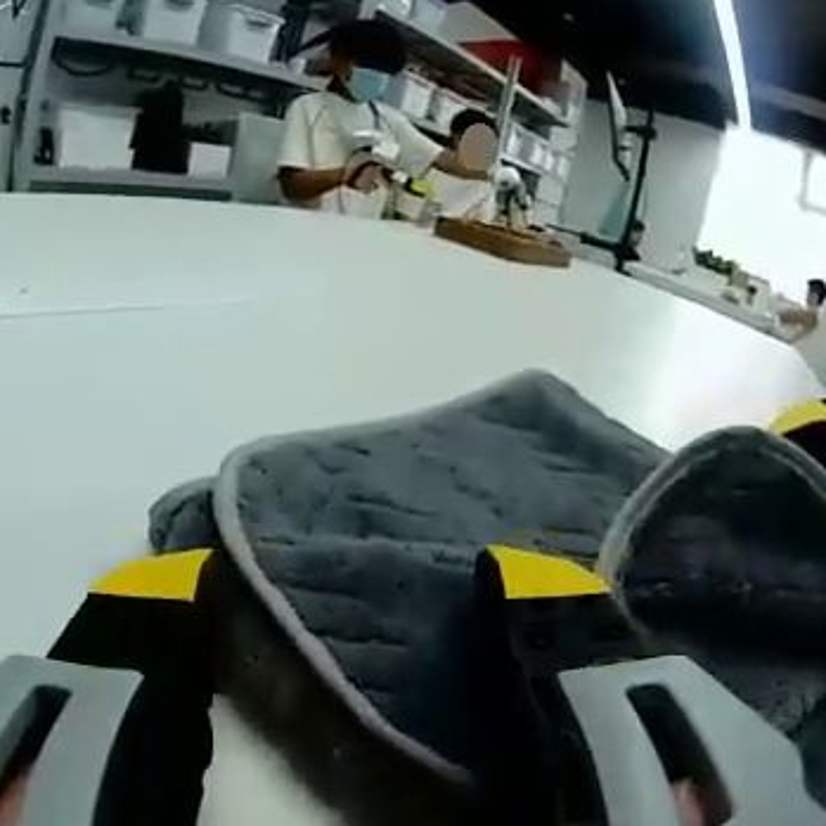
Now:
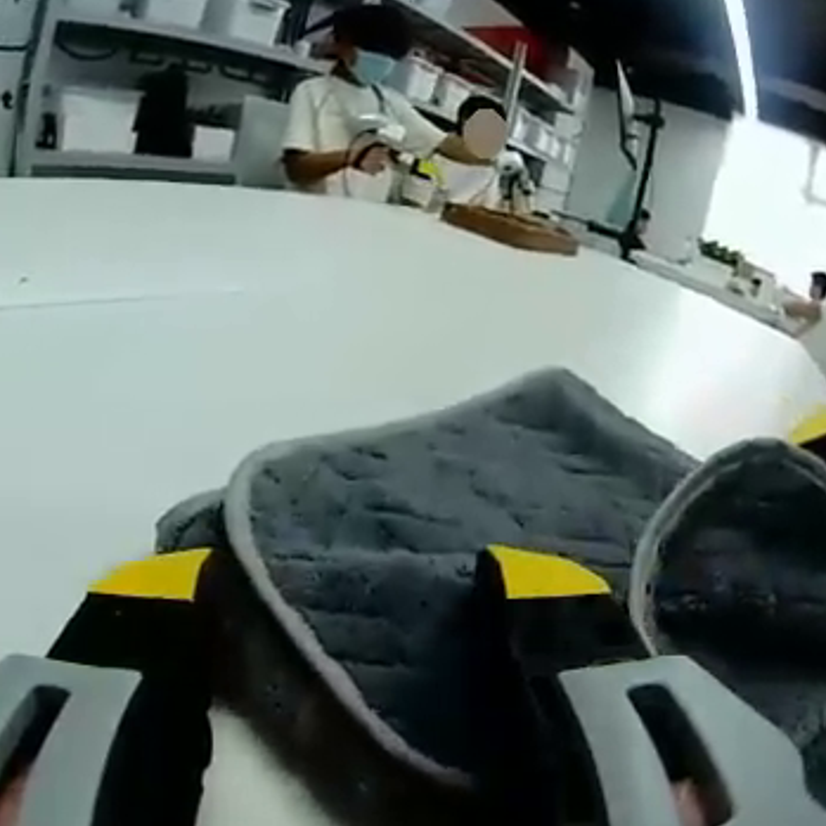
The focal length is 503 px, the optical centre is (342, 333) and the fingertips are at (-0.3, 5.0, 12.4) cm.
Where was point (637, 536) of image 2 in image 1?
[608, 524]
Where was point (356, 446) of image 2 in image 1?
[340, 442]
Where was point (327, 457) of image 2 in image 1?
[312, 452]
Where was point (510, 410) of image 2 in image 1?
[492, 410]
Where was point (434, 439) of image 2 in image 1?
[417, 438]
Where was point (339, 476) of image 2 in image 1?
[323, 470]
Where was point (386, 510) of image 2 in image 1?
[367, 501]
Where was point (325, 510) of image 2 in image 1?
[308, 500]
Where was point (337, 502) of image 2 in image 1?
[320, 494]
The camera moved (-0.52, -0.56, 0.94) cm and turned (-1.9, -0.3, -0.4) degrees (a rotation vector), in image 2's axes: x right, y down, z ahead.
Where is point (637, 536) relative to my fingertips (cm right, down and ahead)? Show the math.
Match in image 1: (608, 524)
Lens distortion: too large to triangulate
Depth ≈ 15.7 cm
Right of the camera ≈ 11.3 cm
Down from the camera ≈ 7.8 cm
From the fingertips = (right, down, depth) − fingertips = (11.3, 7.8, 15.7) − (-0.3, 5.0, 12.4) = (11.6, 2.8, 3.3) cm
Is that point where the fingertips would close? no
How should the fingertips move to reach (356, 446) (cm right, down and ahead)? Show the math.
Match in image 1: (340, 442)
Lens distortion: small
Without the rotation = (340, 442) rotated by (1.9, 0.3, 0.4) degrees = (342, 425)
Disparity in y = 425 − 446 = -21 px
Pixels from centre = 425 − 333 = 92 px
Depth = (focal length × move down − pixels from centre × move ahead) / disparity = (503 × (-0.56) − 92 × 0.94) / (-21) = (-281.68 − 86.48) / (-21) = -368.16 / (-21) = 17.5 cm
Right of the camera = (x − centre x) × depth / focal length = (356 − 342) × 17.5 / 503 = 0.5 cm
Down from the camera = (y − centre y) × depth / focal length = (446 − 333) × 17.5 / 503 = 3.9 cm
From the fingertips = (right, down, depth) − fingertips = (0.5, 3.9, 17.5) − (-0.3, 5.0, 12.4) = (0.8, -1.1, 5.1) cm
Is that point where the fingertips would close? no
